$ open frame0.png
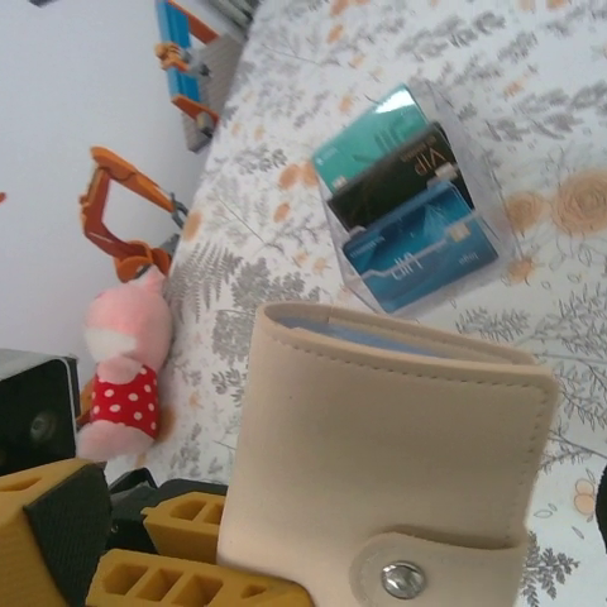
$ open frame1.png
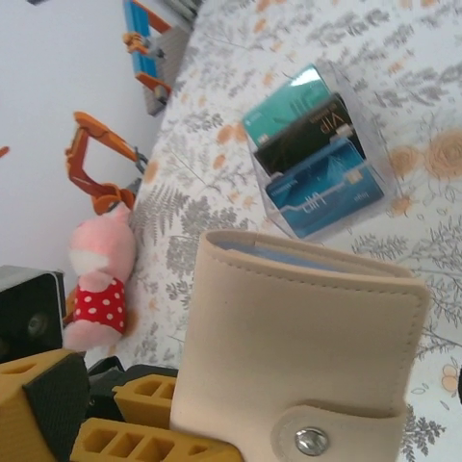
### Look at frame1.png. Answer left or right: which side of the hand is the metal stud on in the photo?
right

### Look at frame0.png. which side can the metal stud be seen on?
right

